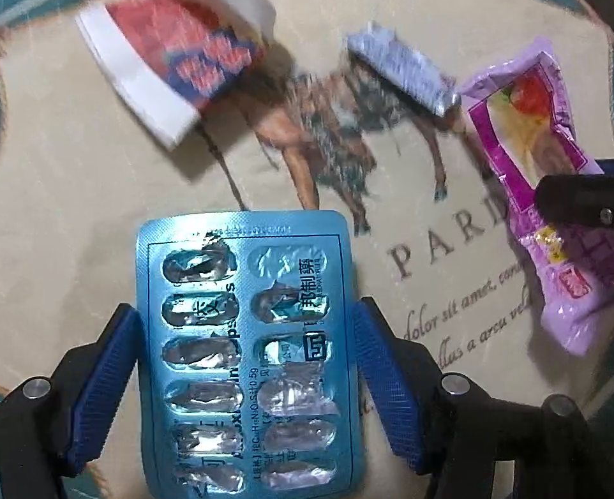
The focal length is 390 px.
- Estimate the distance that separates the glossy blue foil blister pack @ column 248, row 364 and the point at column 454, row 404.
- Straight-line distance, the glossy blue foil blister pack @ column 248, row 364 to the point at column 454, row 404: 0.058 metres.
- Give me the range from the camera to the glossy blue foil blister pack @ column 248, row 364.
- The distance between the camera and the glossy blue foil blister pack @ column 248, row 364 comes out to 0.109 metres.
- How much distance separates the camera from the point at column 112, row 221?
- The range from the camera to the point at column 112, row 221 is 0.142 metres.
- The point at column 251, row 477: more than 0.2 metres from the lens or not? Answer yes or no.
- No.
